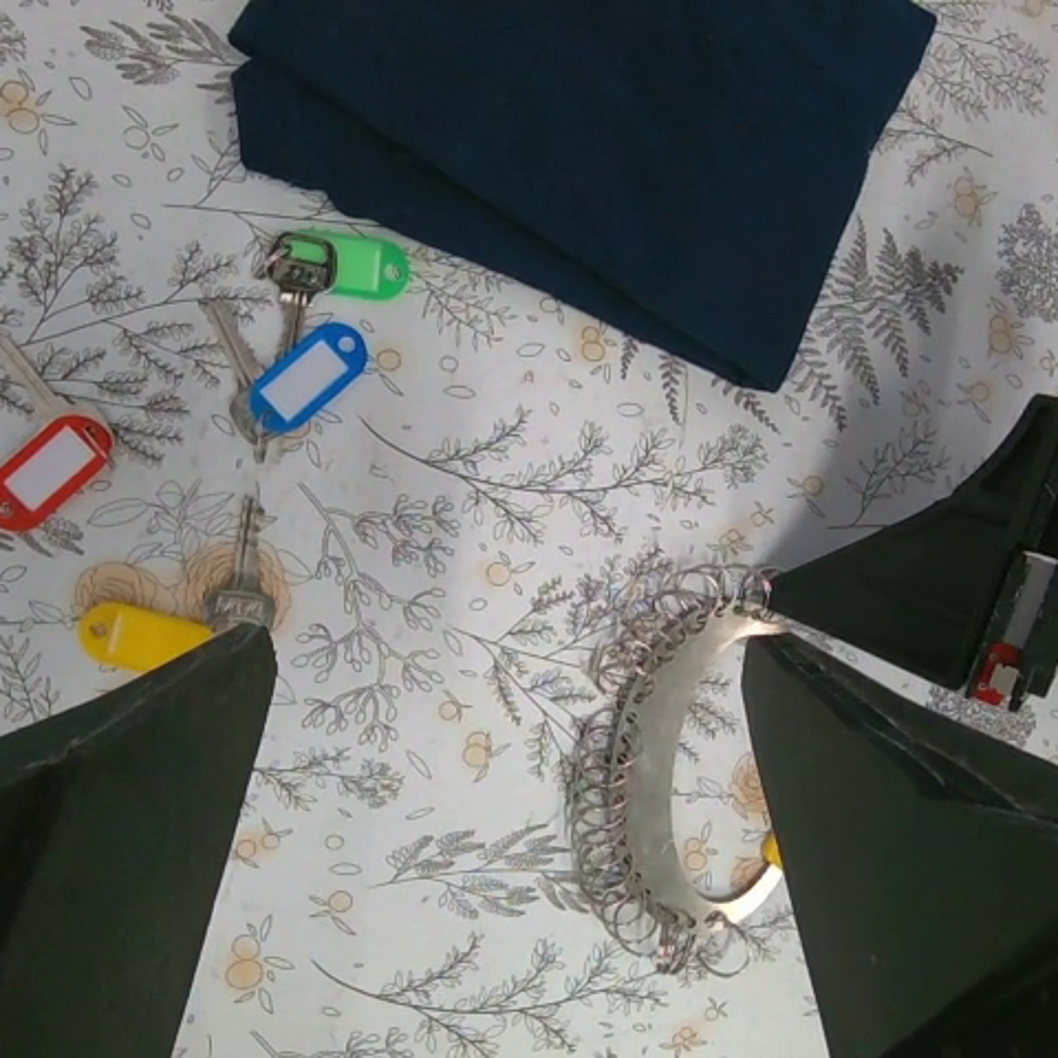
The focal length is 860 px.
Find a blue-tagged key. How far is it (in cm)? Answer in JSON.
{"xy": [327, 362], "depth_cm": 31.0}
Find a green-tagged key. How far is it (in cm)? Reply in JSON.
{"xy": [371, 263], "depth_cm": 31.3}
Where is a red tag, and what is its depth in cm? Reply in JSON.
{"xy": [67, 452], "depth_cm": 29.4}
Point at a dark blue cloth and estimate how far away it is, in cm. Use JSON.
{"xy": [649, 159], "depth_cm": 30.9}
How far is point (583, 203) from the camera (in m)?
0.31
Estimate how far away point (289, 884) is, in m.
0.31
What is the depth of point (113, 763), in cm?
9.2
